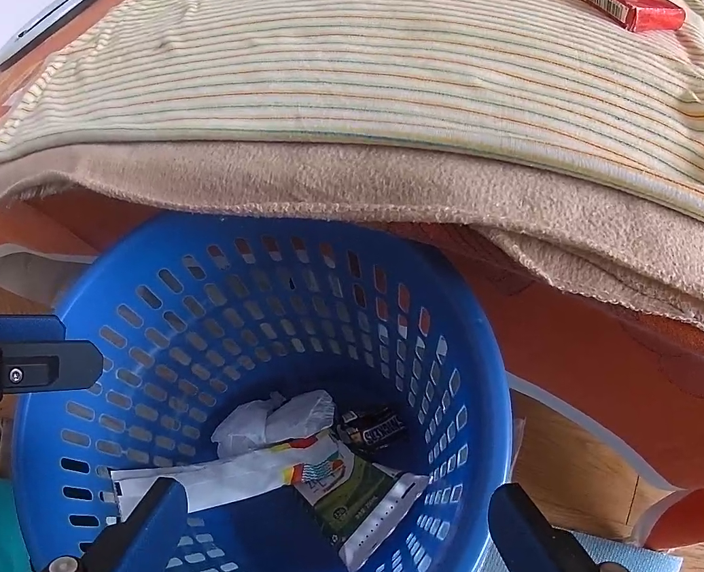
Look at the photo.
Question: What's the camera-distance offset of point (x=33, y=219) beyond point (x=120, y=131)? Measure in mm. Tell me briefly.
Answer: Relative to point (x=120, y=131), point (x=33, y=219) is further back by 158 millimeters.

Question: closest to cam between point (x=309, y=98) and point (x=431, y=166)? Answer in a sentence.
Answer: Of point (x=309, y=98) and point (x=431, y=166), the one in front from the camera's view is point (x=431, y=166).

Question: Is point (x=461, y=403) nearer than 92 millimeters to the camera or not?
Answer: Nope

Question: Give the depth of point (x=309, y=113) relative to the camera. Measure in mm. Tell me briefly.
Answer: The scene depth at point (x=309, y=113) is 153 millimeters.

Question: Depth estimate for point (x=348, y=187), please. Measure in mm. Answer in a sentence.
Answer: The estimated depth of point (x=348, y=187) from the camera is 137 millimeters.

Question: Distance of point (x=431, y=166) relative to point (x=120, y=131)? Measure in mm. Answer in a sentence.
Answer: In the real scene, point (x=120, y=131) and point (x=431, y=166) are separated by 143 millimeters, point to point.

